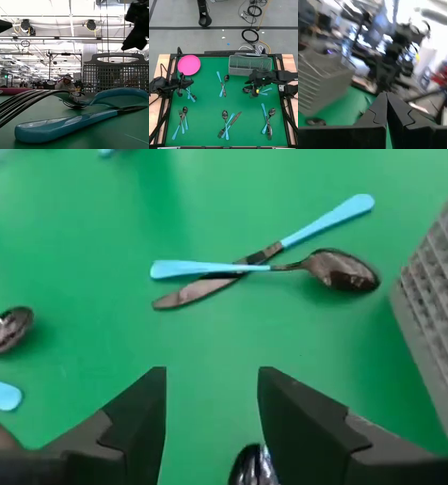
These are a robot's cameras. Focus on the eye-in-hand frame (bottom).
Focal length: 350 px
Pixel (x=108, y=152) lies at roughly 41.4 centimetres from the camera.
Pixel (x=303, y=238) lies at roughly 33.1 centimetres from the camera.
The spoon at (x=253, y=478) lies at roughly 22.1 centimetres from the camera.
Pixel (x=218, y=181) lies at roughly 38.0 centimetres from the camera.
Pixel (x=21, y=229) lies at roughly 36.2 centimetres from the camera.
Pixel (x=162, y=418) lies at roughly 8.9 centimetres from the camera.
